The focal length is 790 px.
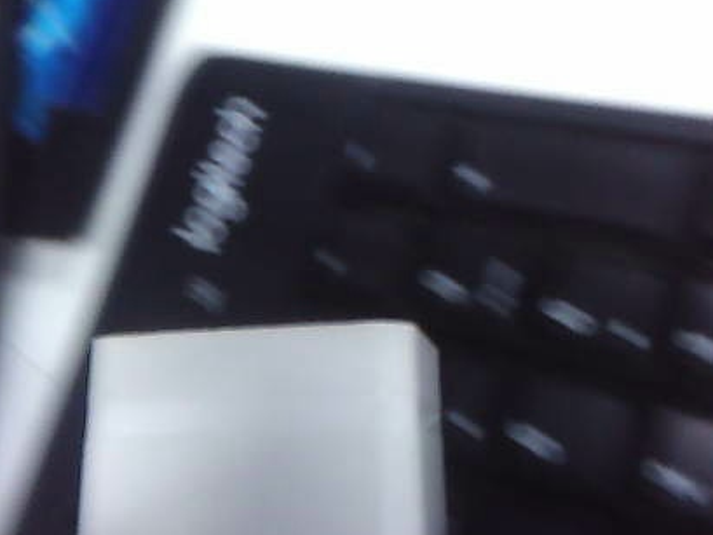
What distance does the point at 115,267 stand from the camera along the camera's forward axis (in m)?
0.15

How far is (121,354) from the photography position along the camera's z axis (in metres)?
0.09

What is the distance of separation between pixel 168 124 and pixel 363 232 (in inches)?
1.90

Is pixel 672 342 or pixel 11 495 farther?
pixel 11 495

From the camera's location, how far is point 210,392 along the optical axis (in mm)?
91

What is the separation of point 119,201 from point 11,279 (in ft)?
0.10

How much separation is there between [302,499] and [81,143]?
111mm

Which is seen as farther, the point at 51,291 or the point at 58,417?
the point at 51,291

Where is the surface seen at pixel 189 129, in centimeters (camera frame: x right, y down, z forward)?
(-3.2, -2.6, 15.0)

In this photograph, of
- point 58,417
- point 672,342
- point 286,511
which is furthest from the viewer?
point 58,417

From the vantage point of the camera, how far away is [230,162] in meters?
0.14

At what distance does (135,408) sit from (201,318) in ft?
0.15

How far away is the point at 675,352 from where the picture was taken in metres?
0.11

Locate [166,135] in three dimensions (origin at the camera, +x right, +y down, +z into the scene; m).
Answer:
(-0.037, -0.026, 0.152)

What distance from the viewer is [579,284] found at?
0.392ft

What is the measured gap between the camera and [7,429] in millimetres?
161

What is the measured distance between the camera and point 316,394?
89 millimetres

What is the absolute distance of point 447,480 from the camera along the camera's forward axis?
0.12 metres

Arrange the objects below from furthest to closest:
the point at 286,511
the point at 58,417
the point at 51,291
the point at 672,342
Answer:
the point at 51,291 → the point at 58,417 → the point at 672,342 → the point at 286,511

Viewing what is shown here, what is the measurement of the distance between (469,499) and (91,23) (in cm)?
13.0

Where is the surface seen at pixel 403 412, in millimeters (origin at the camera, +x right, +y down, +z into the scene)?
(5, 16, 88)

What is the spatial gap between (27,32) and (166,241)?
0.235ft
